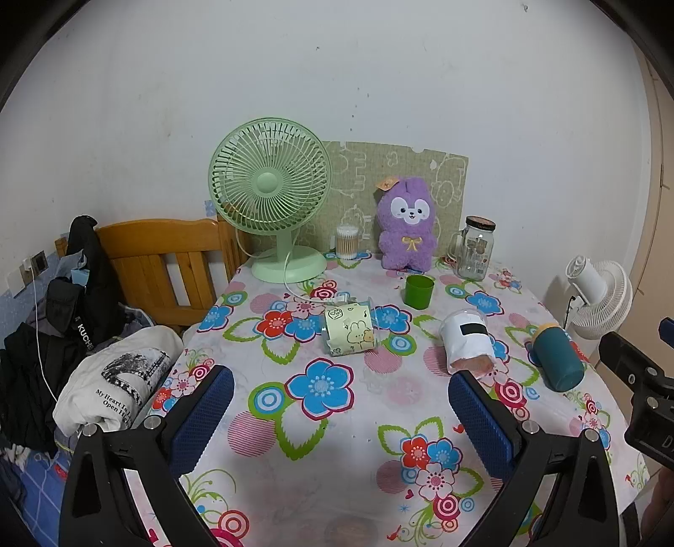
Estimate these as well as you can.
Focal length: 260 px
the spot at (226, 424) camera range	24.8 centimeters.
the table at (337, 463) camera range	21.9 centimeters.
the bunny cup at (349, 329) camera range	32.5 centimeters.
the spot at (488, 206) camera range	60.4 centimeters.
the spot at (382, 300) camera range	48.0 centimeters.
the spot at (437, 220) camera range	63.1 centimeters.
